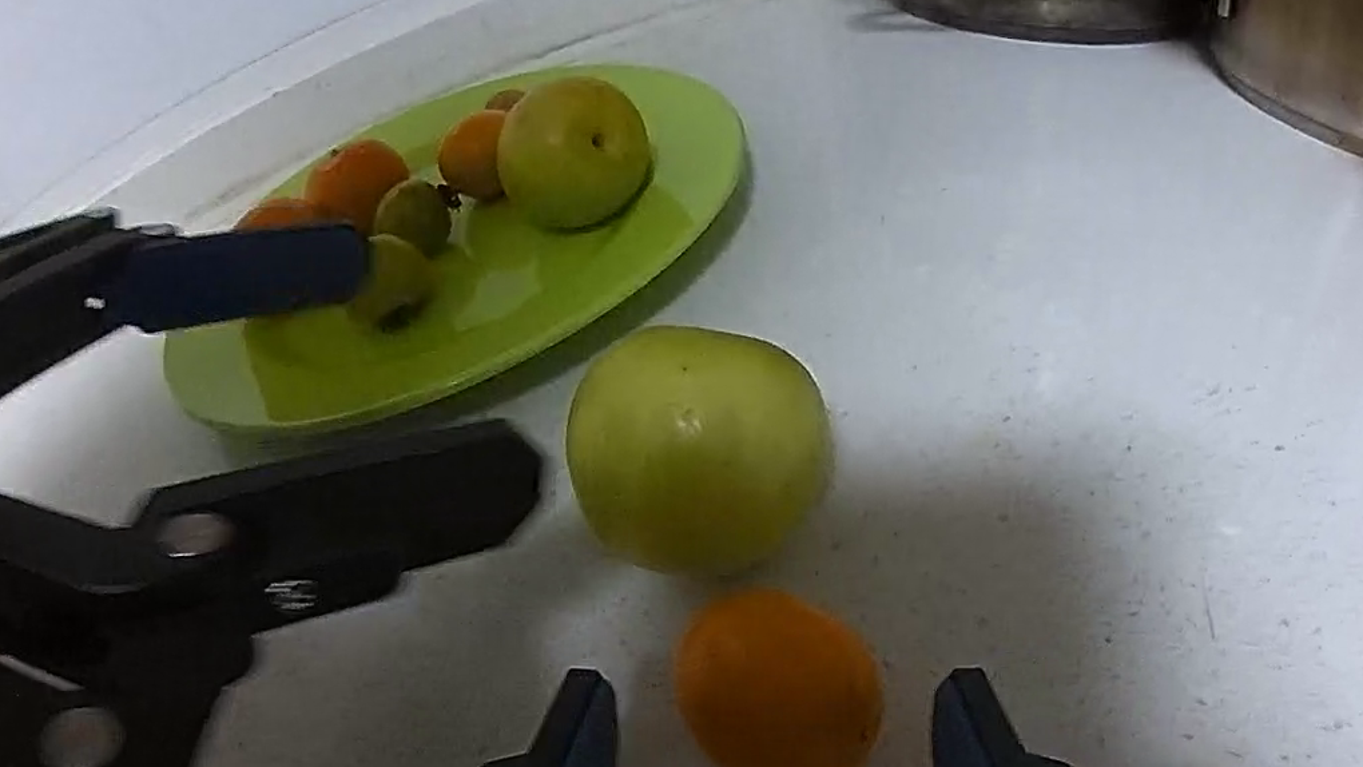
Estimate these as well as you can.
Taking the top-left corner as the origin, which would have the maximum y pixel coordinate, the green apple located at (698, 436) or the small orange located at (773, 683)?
the small orange
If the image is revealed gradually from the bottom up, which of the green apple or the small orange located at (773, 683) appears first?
the small orange
